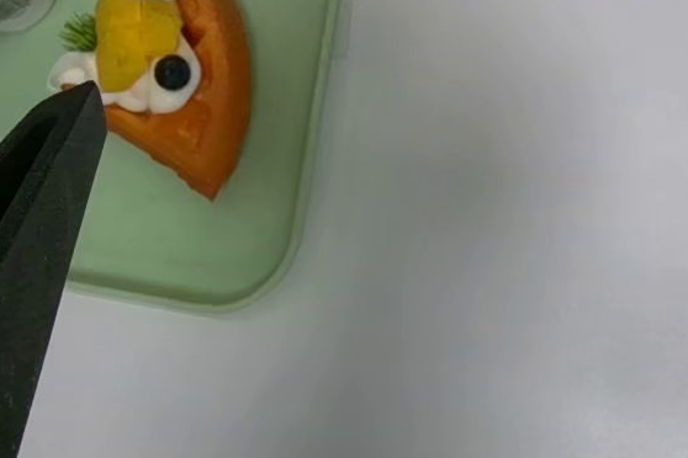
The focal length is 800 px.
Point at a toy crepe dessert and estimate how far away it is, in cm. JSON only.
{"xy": [158, 48], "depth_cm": 29.4}
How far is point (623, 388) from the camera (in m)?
0.28
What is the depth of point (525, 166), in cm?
30.7
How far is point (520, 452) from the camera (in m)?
0.28
